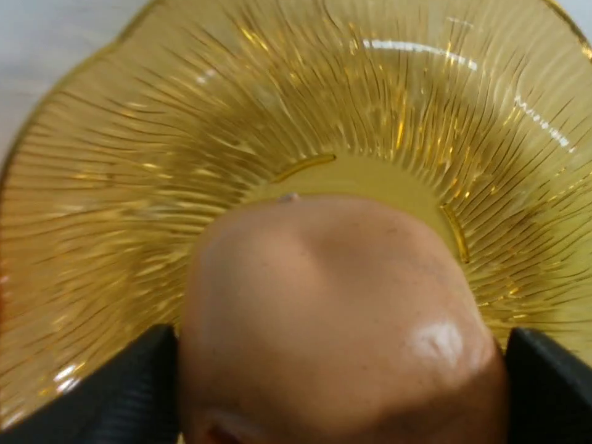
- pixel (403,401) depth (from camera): 89 mm
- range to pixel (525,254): 209 mm
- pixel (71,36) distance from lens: 215 mm
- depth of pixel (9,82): 214 mm
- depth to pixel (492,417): 95 mm
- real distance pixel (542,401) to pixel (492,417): 10 mm
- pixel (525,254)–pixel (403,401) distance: 141 mm
